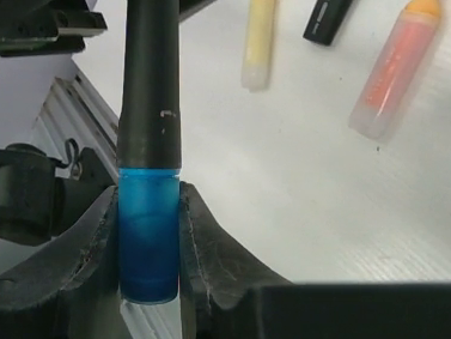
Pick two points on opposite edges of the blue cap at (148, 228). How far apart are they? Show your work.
True size ≈ 3.3 cm
Endpoints: (148, 169), (148, 303)
Size in the image = 303 − 169 = 134 px
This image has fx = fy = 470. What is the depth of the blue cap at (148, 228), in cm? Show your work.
Distance = focal length × true size / size in the image = 470 × 3.3 / 134 = 11.6 cm
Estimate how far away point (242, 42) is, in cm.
41.5
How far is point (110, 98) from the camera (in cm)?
58.4
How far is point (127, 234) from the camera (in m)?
0.116
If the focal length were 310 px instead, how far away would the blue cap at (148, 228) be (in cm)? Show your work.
Distance = focal length × true size / size in the image = 310 × 3.3 / 134 = 7.6 cm
